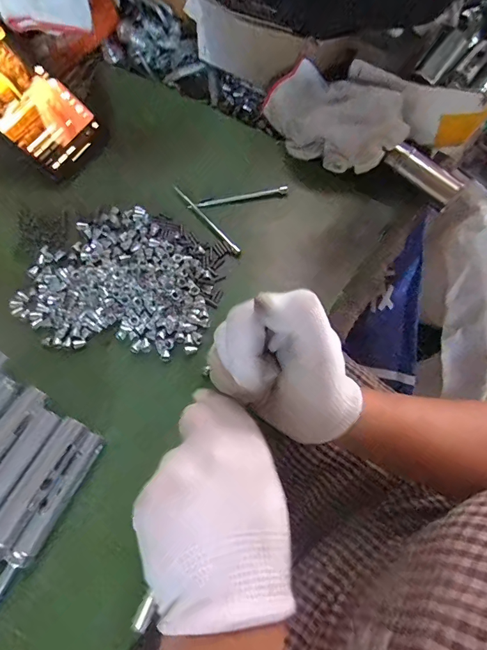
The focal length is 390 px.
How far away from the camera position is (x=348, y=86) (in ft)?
1.090

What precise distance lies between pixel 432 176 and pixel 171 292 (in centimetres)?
24.8

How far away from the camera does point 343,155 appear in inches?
13.39

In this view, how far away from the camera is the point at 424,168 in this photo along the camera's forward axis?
34.6 centimetres

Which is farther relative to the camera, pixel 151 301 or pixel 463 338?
pixel 463 338

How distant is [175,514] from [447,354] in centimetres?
50.3

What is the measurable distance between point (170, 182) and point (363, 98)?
17.6 centimetres

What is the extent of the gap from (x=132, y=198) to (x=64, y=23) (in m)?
0.154

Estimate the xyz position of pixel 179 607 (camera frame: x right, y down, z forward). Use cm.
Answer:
(-3.0, 13.3, 18.6)

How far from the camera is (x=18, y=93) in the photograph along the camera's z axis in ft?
1.108

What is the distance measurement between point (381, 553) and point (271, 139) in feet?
1.254

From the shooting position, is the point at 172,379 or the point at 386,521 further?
the point at 386,521

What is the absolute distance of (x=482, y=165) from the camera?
80.4 cm

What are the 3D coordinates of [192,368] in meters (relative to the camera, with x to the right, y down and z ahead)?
(-0.040, 0.034, 0.307)

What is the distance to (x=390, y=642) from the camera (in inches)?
8.40

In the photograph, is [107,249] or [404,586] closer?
[404,586]

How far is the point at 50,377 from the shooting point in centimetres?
29.7

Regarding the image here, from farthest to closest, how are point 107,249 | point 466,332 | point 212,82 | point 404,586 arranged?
point 466,332 > point 212,82 > point 107,249 > point 404,586

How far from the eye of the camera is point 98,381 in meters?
0.301

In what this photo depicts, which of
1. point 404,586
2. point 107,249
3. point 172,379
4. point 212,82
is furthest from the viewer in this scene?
point 212,82

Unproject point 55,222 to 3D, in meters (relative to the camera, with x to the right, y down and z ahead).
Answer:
(-0.165, -0.089, 0.345)

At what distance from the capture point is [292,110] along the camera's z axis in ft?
1.111

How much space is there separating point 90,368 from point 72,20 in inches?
11.66
